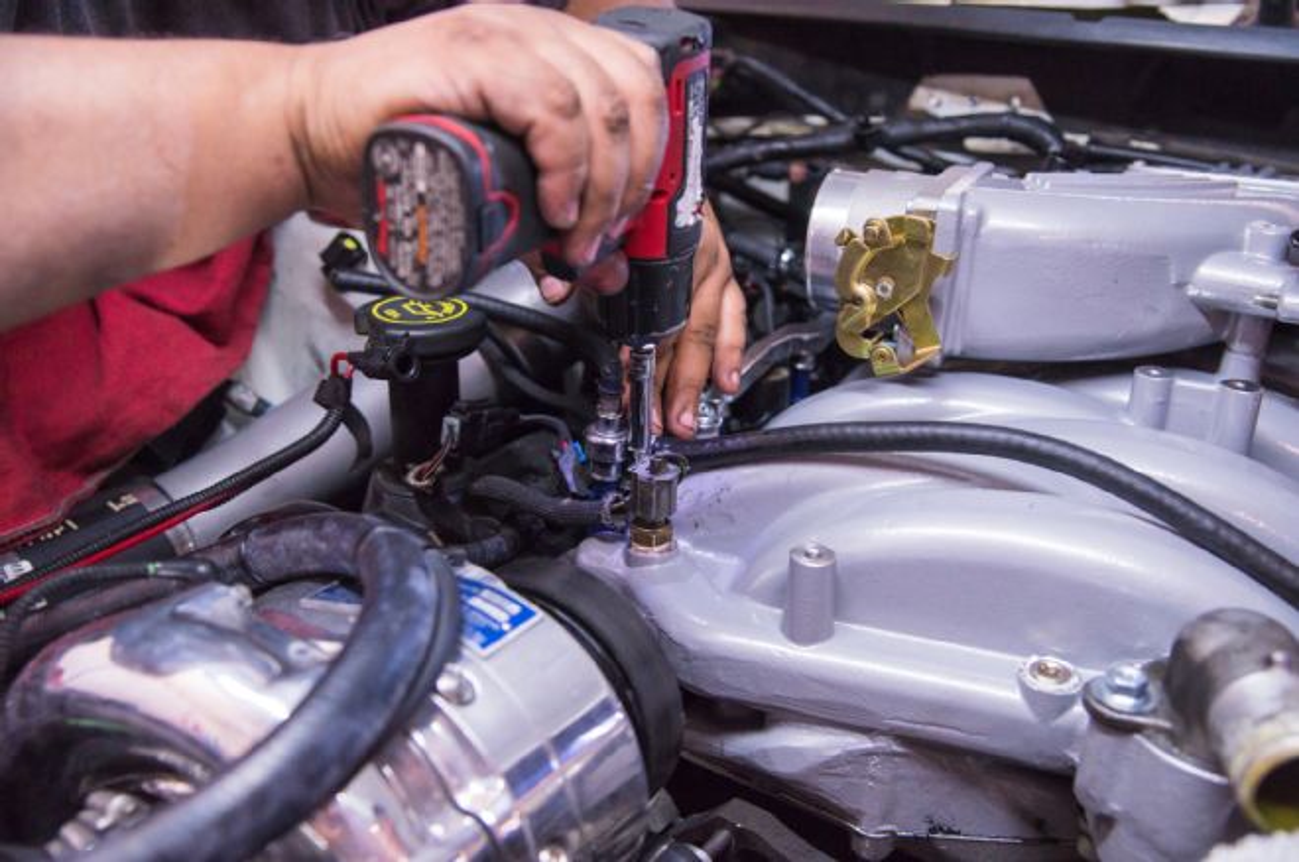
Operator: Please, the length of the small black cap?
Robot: ~5.8 cm.
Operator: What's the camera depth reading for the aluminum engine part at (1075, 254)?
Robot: ~74.5 cm.
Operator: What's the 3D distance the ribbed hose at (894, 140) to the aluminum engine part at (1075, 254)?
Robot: ~29.8 cm.
